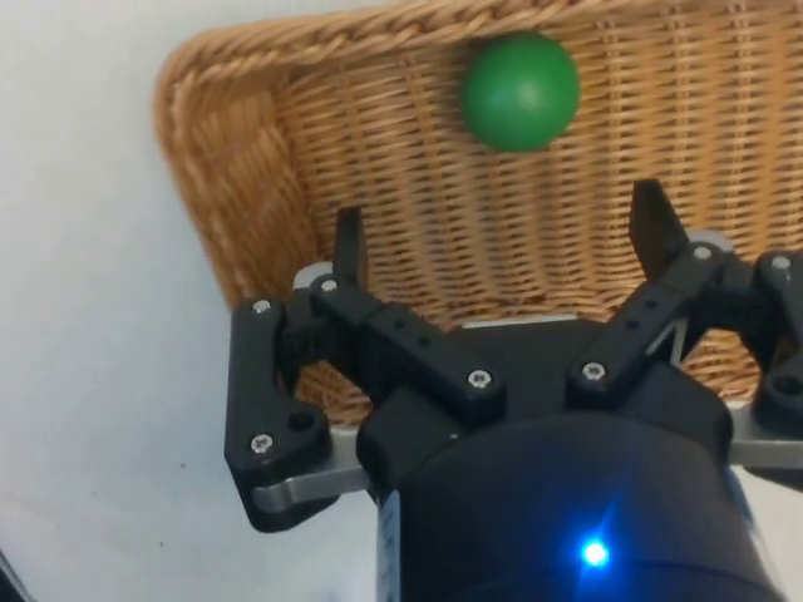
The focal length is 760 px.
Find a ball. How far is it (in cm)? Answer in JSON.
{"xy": [521, 90], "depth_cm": 27.0}
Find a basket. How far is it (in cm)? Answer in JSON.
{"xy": [237, 188], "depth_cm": 30.2}
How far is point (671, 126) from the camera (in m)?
0.31
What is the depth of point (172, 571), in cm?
54.9
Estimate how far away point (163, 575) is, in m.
0.55
